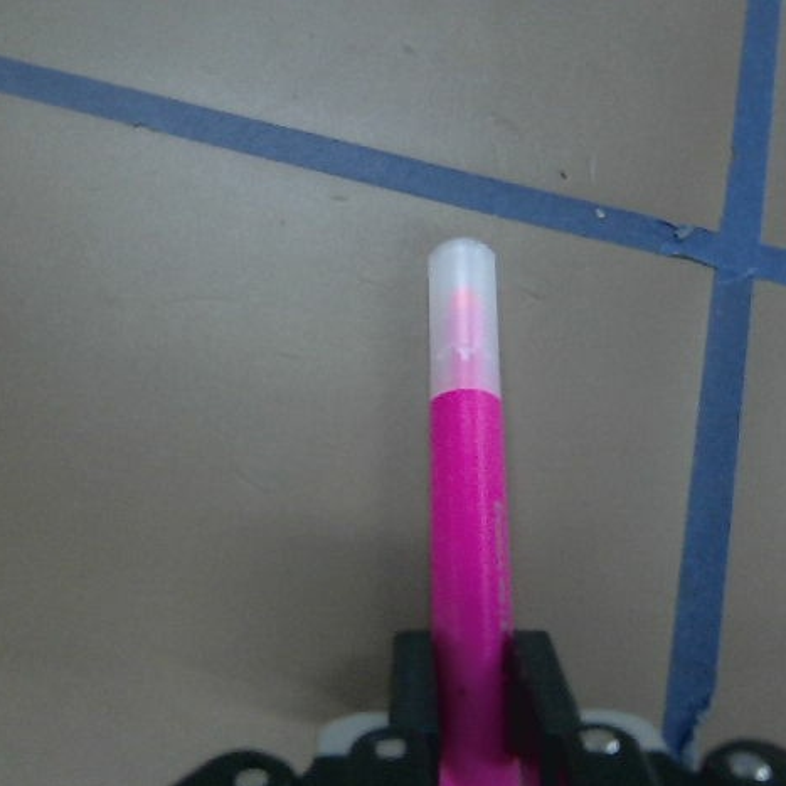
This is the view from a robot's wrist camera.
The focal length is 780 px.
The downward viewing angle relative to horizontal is 71 deg.
